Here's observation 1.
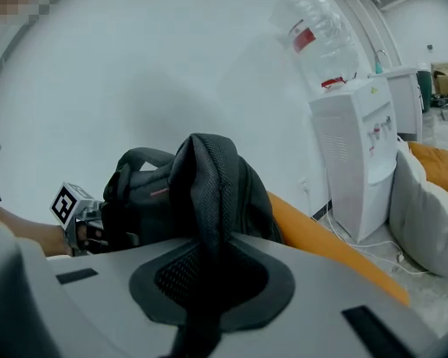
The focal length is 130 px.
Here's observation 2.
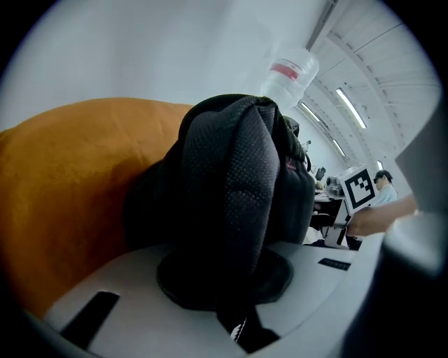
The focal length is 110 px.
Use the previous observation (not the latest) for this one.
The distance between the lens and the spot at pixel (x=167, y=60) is 43 cm.
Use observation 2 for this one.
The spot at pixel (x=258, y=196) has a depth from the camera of 6 cm.
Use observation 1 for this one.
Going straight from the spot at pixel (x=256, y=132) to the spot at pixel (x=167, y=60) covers 56 cm.
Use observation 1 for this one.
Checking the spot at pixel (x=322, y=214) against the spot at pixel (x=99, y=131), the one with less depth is the spot at pixel (x=99, y=131).
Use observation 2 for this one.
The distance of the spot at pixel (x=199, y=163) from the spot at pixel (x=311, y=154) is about 652 cm.
